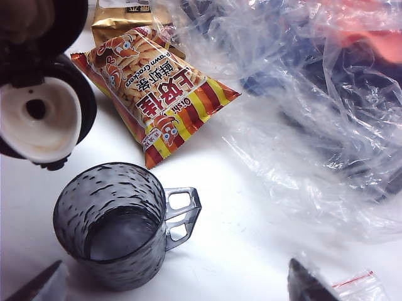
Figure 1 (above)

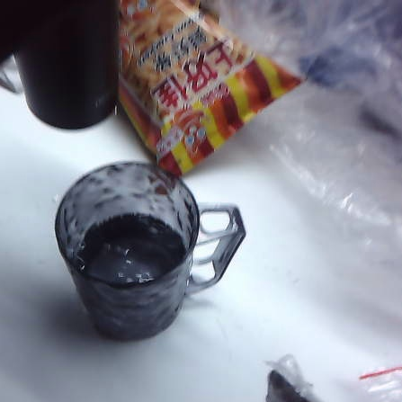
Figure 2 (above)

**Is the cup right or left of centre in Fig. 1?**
left

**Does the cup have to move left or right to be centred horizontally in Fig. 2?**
right

